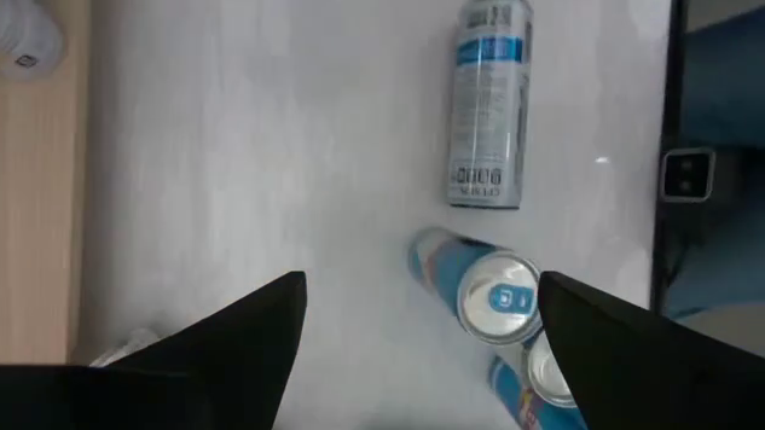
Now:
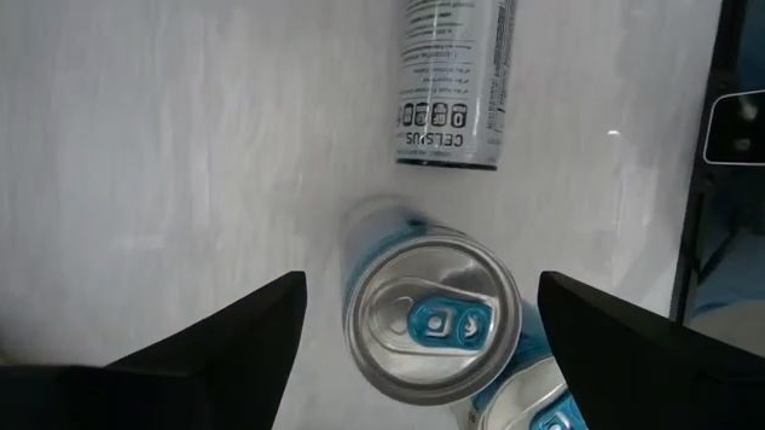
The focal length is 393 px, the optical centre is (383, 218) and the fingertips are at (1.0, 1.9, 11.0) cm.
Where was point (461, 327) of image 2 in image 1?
[517, 301]
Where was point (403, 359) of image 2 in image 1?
[486, 320]
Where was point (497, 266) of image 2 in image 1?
[535, 268]
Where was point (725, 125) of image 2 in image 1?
[674, 172]
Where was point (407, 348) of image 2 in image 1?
[490, 313]
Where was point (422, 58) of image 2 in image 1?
[469, 140]
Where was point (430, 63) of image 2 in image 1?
[475, 143]
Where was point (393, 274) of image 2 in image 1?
[480, 273]
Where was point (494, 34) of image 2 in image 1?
[516, 125]
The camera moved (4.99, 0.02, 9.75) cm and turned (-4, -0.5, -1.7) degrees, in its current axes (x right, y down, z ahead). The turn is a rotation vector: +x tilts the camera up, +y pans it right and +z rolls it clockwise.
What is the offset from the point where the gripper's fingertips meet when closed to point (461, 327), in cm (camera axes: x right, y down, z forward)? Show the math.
In image 1: (517, 301)
Lens distortion: small
With the camera's turn undone = (517, 301) rotated by (4, 0.5, 1.7) degrees = (517, 277)
Shift in x = 517 - 461 = 56 px
Pixels from centre = 517 - 383 = 134 px
Depth = (focal length × move right - pixels from centre × move ahead) / shift = (393 × 4.99 - 134 × 9.75) / 56 = (1961.07 - 1306.5) / 56 = 654.57 / 56 = 11.7 cm
Right of the camera = (x - centre x) × depth / focal length = (461 - 383) × 11.7 / 393 = 2.3 cm
Down from the camera = (y - centre y) × depth / focal length = (327 - 218) × 11.7 / 393 = 3.2 cm
Offset = (right, down, depth) - fingertips = (2.3, 3.2, 11.7) - (1.0, 1.9, 11.0) = (1.3, 1.3, 0.7) cm
If I closed now, would that point be between the fingertips? maybe
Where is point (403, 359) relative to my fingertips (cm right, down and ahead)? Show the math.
In image 1: (486, 320)
Lens distortion: small
With the camera's turn undone = (486, 320) rotated by (4, 0.5, 1.7) degrees = (485, 294)
Shift in x = 485 - 403 = 82 px
Pixels from centre = 485 - 383 = 102 px
Depth = (focal length × move right - pixels from centre × move ahead) / shift = (393 × 4.99 - 102 × 9.75) / 82 = (1961.07 - 994.5) / 82 = 966.57 / 82 = 11.8 cm
Right of the camera = (x - centre x) × depth / focal length = (403 - 383) × 11.8 / 393 = 0.6 cm
Down from the camera = (y - centre y) × depth / focal length = (359 - 218) × 11.8 / 393 = 4.2 cm
Offset = (right, down, depth) - fingertips = (0.6, 4.2, 11.8) - (1.0, 1.9, 11.0) = (-0.4, 2.3, 0.8) cm
If I closed now, would that point be between the fingertips? no
